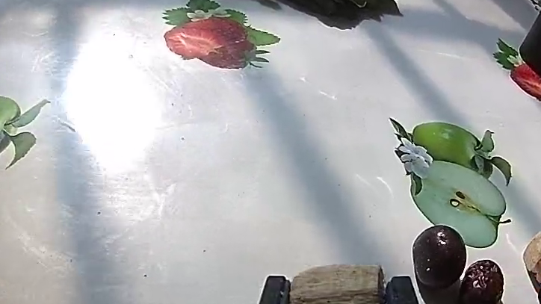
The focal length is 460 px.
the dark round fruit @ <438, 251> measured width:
2.3 cm
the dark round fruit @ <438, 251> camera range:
18.6 cm
